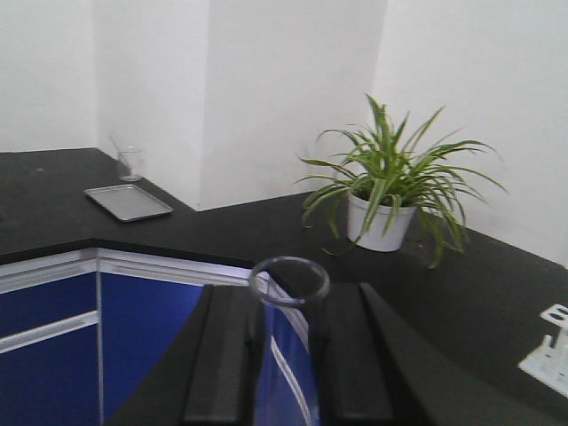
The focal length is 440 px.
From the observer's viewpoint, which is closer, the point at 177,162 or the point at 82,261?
the point at 82,261

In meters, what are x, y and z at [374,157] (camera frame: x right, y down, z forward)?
(0.237, -0.109, 1.100)

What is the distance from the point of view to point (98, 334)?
1.11m

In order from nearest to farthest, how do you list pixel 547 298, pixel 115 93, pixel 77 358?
pixel 547 298 < pixel 77 358 < pixel 115 93

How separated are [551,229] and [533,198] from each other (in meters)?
0.10

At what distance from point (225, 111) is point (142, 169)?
1.327 feet

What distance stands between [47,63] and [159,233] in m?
0.85

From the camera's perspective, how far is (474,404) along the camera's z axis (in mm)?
69

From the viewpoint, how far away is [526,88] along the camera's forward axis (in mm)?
1193

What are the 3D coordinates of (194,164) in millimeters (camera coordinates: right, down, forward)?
(-233, -98, 1187)

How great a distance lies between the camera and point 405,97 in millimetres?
1473

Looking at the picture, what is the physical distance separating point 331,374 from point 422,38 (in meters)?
1.49

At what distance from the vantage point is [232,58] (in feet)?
3.70

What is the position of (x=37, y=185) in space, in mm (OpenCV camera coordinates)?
(-680, -42, 1237)

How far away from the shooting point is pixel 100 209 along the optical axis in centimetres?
113.5

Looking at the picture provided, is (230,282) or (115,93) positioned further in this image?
(115,93)

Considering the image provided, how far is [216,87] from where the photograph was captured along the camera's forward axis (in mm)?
1121

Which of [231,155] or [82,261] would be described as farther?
[231,155]

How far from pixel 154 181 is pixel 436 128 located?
2.990ft

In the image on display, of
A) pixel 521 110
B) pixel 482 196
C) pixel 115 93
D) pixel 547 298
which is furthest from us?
pixel 115 93

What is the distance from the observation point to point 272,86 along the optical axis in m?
1.24

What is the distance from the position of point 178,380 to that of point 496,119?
54.02 inches

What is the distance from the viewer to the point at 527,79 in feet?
3.90
